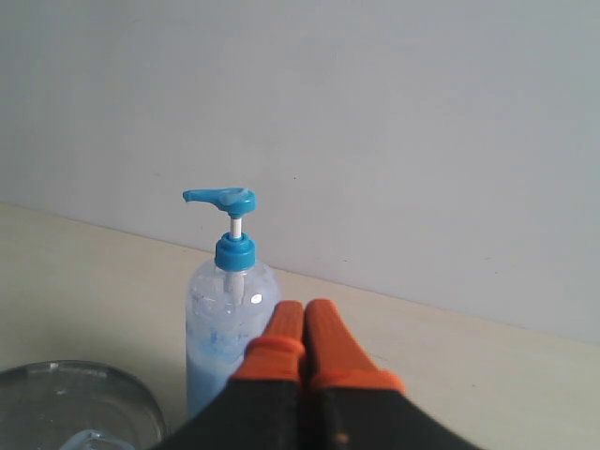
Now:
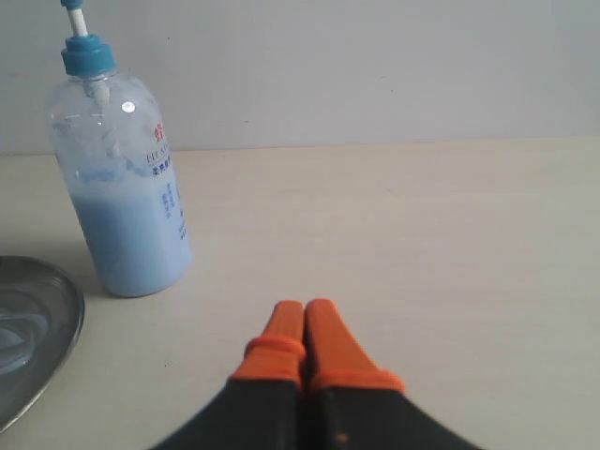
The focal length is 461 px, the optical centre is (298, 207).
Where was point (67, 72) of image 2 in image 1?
[216, 263]
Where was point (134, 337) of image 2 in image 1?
out of view
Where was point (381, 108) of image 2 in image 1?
[479, 287]
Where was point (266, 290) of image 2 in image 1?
out of view
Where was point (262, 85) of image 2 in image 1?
[368, 237]
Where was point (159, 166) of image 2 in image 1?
hidden
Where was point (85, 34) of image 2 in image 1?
[239, 236]
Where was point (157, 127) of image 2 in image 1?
hidden
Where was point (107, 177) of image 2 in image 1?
[222, 358]
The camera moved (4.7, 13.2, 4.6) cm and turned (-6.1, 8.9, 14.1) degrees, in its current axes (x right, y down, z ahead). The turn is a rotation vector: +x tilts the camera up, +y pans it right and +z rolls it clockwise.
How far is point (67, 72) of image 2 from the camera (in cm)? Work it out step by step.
Same point in image 1: (216, 263)
Lens distortion: small
Corrected for the turn = (216, 263) rotated by (6.1, -8.9, -14.1) degrees = (152, 243)
Parallax in y = 243 − 72 = 171 px
Pixels from centre = 243 − 207 = 36 px
Depth = (focal length × move down − pixels from centre × move ahead) ÷ parallax = (461 × 13.2 − 36 × 4.6) ÷ 171 = (6085.2 − 165.6) ÷ 171 = 5919.6 ÷ 171 = 34.6 cm
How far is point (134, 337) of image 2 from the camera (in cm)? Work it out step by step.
Same point in image 1: out of view, so can't triangulate
Estimated depth ≈ 38.8 cm
